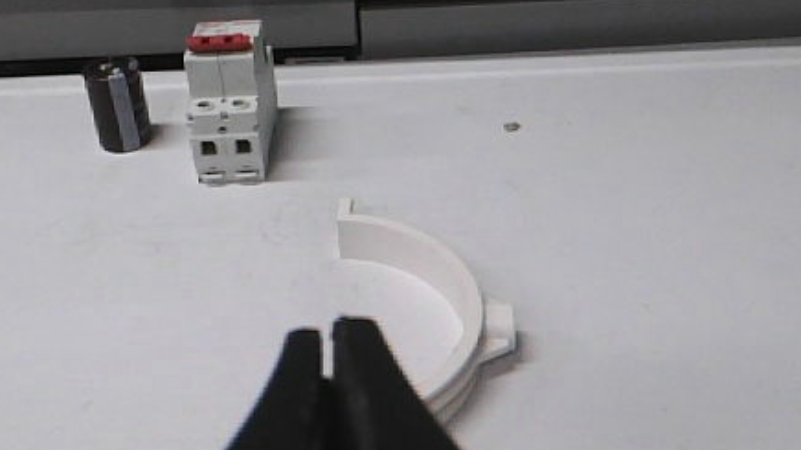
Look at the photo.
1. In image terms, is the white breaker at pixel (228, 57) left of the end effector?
yes
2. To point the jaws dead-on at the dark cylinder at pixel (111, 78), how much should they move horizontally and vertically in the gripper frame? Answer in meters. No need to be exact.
0.12 meters to the left and 0.06 meters down
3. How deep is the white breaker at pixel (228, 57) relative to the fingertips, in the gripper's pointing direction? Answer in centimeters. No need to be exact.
around 33 centimeters
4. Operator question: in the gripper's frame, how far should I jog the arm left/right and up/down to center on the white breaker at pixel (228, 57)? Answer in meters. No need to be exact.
0.05 meters to the left and 0.04 meters down
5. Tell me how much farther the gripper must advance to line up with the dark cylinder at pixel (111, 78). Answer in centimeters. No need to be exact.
around 37 centimeters
